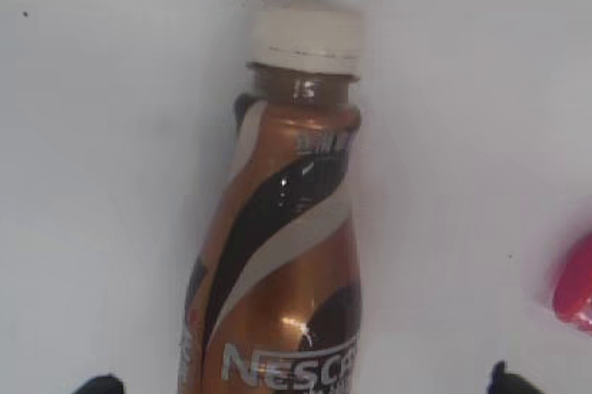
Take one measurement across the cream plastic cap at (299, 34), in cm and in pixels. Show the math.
Actual size ~ 2.9 cm
Opposite edges: (254, 30), (361, 41)
Size in the image = sqrt((361 - 254)**2 + (41 - 30)**2) = 108 px
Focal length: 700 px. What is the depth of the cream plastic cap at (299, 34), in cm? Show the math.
Depth = focal length * actual size / size in the image = 700 * 2.9 / 108 = 18.8 cm
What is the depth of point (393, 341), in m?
0.267
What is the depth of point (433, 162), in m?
0.242
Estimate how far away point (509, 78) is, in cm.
23.3
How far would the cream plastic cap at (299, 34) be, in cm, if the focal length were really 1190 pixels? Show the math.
Depth = focal length * actual size / size in the image = 1190 * 2.9 / 108 = 32.0 cm
